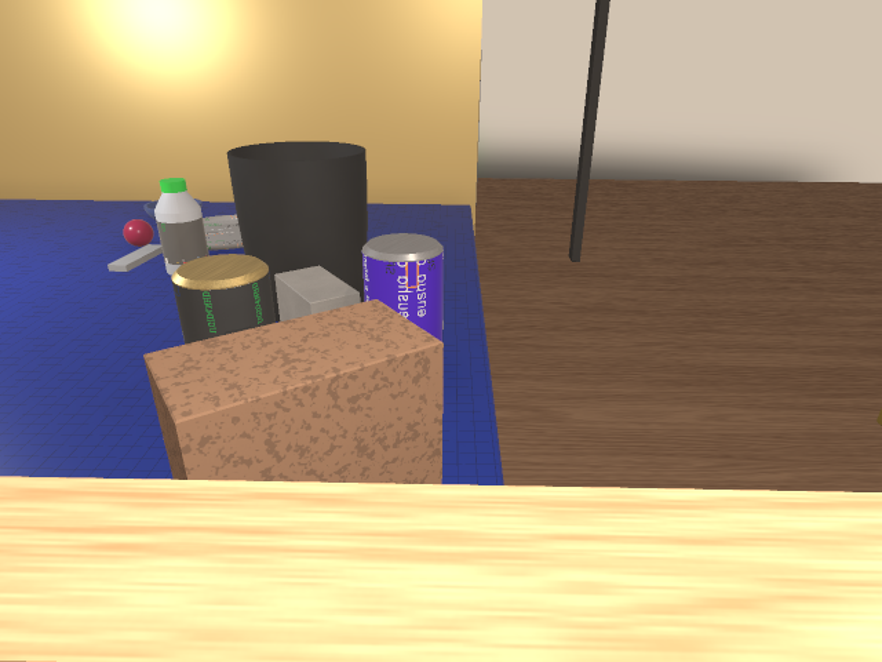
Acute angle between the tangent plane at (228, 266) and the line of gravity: 90 deg
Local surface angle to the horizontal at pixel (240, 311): 90 deg
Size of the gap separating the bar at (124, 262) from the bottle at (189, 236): 1.8 inches
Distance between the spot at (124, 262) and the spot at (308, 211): 14.1 inches
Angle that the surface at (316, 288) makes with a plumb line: 90 deg
